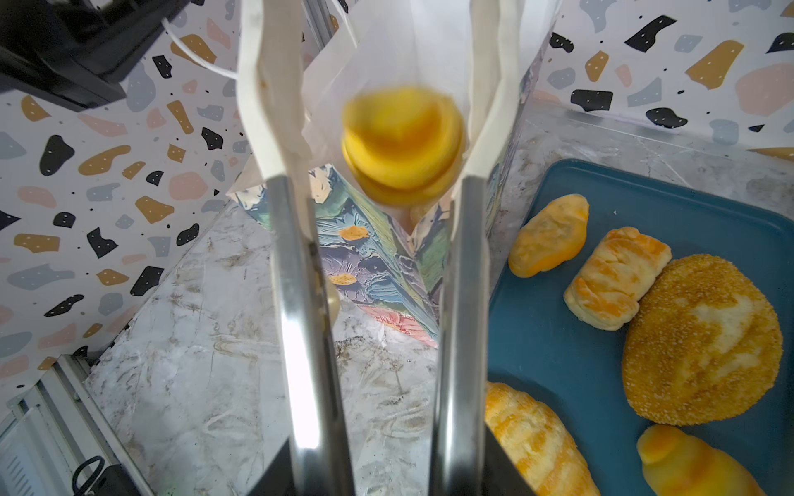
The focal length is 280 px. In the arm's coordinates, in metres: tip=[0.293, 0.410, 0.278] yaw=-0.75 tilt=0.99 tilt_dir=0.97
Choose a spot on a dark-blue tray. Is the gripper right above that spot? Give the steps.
Dark-blue tray: at (550, 355)
Spot straight below the gripper: (439, 407)
Offset right in the picture ≈ 0.127 m
Offset up in the picture ≈ 0.046 m
Picture right, in the arm's axes = (cos(yaw), sin(yaw)) = (cos(-0.75), sin(-0.75)) = (0.732, -0.682)
Picture up, in the arm's axes = (-sin(yaw), cos(yaw)) = (0.682, 0.732)
Move = offset right × picture right + offset up × picture up = 0.127 × (0.732, -0.682) + 0.046 × (0.682, 0.732) = (0.124, -0.053) m
Goal = tip + move = (0.293, 0.410) + (0.124, -0.053) = (0.417, 0.357) m
Length of the move = √(0.124² + (-0.053)²) = 0.135 m
Lined up (within 0.02 m)? 0.135 ≥ 0.02, so no
